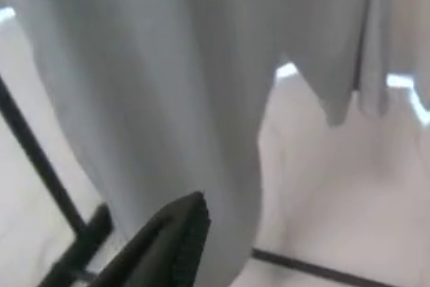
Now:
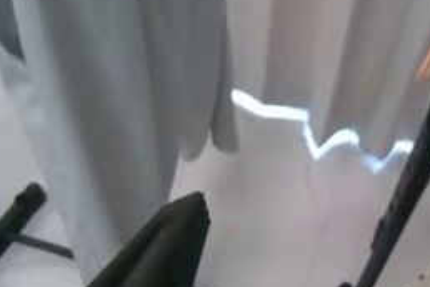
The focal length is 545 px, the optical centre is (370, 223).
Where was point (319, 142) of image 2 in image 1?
[427, 108]
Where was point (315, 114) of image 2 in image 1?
[422, 79]
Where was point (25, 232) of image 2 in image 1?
hidden
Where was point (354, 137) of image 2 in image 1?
out of view
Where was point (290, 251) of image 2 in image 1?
[406, 221]
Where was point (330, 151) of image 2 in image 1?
out of view
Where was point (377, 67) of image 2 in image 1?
out of view
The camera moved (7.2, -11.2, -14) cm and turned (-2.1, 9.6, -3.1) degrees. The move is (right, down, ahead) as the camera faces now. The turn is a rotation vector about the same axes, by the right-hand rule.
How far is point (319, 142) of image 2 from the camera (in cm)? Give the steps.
Same point in image 1: (427, 108)
Lens distortion: small
Corrected for the turn = (427, 108) rotated by (2.1, -9.6, 3.1) degrees = (342, 88)
Disparity in y = 88 - 142 = -54 px
Pixels from centre = 88 - 223 = -135 px
Depth = (focal length · move down - pixels from centre · move ahead) / disparity = (545 · (-11.2) - (-135) · (-14)) / (-54) = (-6104 - 1890) / (-54) = -7994 / (-54) = 148.0 cm
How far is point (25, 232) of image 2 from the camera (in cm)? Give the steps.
Same point in image 1: hidden, so can't triangulate
Estimated depth ≈ 113.8 cm
